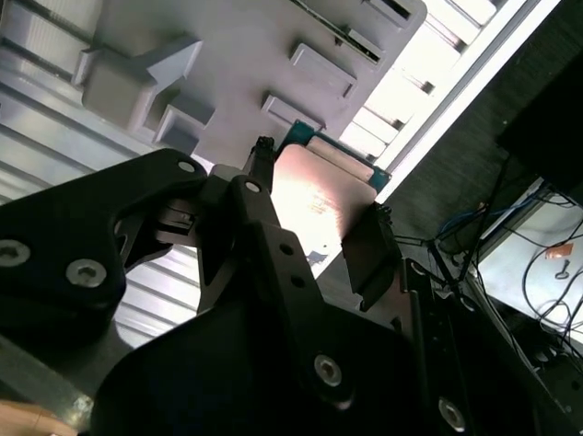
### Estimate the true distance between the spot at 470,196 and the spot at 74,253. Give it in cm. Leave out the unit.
146.4

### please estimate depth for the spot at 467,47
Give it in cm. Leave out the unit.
30.2

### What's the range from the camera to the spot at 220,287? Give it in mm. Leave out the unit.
94

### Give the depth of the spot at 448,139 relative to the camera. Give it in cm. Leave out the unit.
122.4

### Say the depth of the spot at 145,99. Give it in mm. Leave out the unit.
182

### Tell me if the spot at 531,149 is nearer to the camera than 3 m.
Yes

